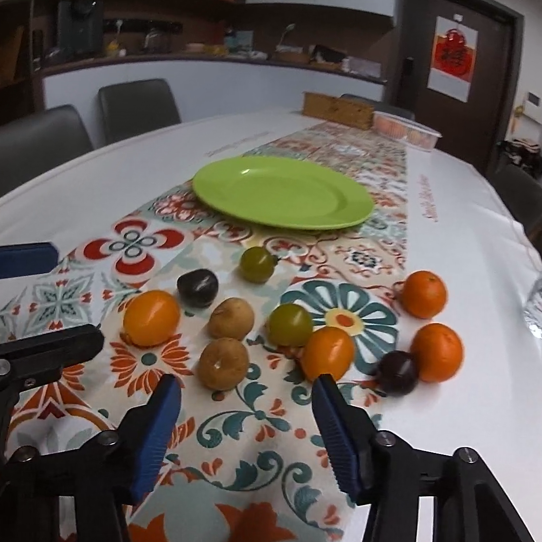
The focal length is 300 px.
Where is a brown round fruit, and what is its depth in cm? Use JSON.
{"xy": [224, 362], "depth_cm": 15.0}
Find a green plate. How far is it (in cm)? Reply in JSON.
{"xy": [267, 191], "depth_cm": 35.1}
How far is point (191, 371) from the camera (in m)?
0.170
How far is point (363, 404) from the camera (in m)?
0.159
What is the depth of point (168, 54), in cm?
100.6
